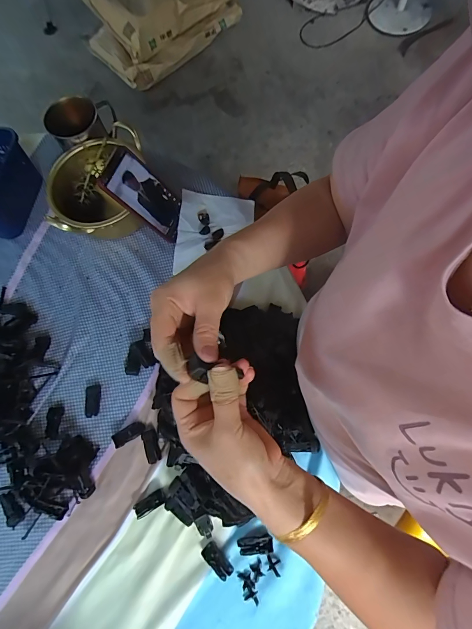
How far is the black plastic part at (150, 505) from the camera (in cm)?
46.1
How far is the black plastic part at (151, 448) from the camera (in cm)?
48.1
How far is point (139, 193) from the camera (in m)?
0.516
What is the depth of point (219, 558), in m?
0.431
